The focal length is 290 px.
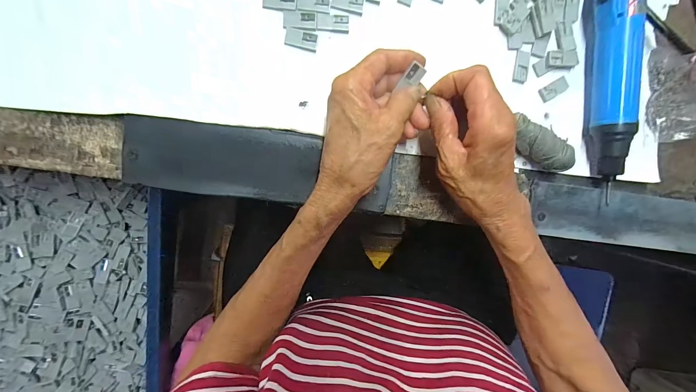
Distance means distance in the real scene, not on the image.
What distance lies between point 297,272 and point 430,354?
0.434ft

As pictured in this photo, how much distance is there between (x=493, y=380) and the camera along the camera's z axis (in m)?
0.220

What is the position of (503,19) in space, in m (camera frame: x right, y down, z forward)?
(0.141, -0.159, 0.266)

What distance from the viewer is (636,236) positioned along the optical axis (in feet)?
0.979

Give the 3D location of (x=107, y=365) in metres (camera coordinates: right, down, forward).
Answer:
(-0.309, 0.217, 0.378)

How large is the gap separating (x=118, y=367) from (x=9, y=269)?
0.560ft

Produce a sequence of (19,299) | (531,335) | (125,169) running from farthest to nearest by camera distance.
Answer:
(19,299) > (531,335) > (125,169)

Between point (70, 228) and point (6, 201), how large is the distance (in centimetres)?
8.4

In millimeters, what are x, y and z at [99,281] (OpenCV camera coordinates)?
(-295, 102, 349)

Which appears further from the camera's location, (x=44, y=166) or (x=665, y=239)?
(x=665, y=239)

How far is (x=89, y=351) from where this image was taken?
1.209 ft

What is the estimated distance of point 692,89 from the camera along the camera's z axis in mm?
287

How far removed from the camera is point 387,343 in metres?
0.251

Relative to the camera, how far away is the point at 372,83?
0.203 m

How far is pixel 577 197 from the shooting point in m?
0.285

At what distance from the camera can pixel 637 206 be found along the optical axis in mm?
295

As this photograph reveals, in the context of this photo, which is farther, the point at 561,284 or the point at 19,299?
the point at 19,299

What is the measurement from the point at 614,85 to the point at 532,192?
116mm

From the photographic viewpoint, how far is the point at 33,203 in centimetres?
34.1

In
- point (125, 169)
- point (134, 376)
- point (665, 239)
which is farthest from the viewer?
point (134, 376)

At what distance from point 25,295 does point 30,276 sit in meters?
0.026

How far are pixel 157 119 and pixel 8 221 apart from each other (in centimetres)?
28.6

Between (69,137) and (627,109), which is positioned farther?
(627,109)
